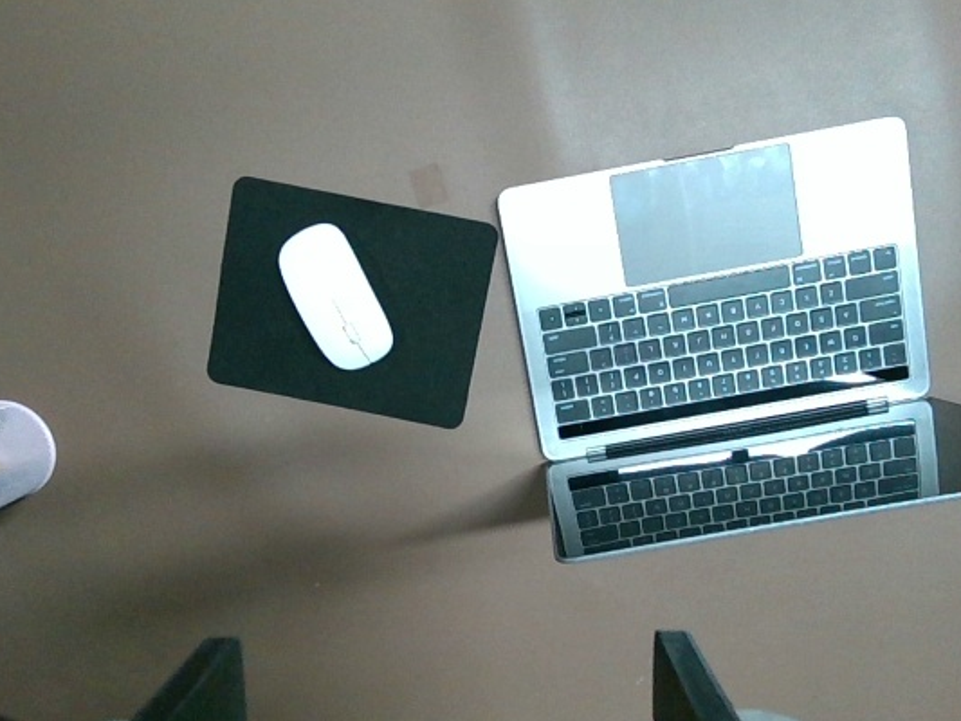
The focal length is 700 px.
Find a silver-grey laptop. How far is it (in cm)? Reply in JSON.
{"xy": [713, 301], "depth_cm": 52.7}
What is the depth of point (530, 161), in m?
0.52
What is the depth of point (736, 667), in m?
0.57
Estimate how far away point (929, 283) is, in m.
0.52
